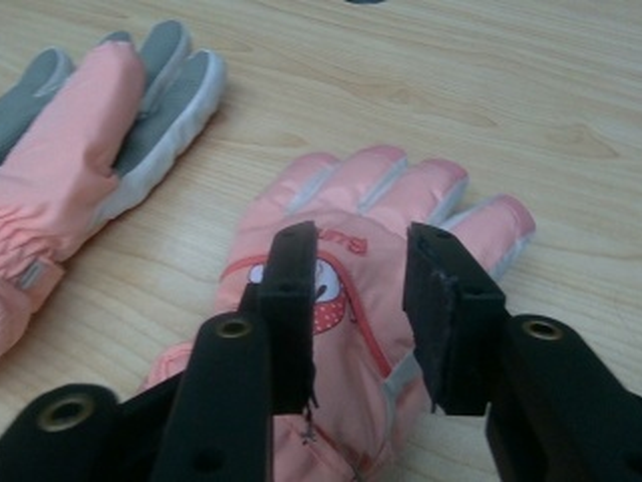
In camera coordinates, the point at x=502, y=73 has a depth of 27.7 centimetres.
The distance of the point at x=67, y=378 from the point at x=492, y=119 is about 25.4 centimetres.
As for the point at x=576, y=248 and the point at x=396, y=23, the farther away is the point at x=396, y=23.
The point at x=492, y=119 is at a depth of 25.6 centimetres.
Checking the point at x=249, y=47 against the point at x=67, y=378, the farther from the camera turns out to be the point at x=249, y=47.
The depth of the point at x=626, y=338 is 18.8 centimetres.
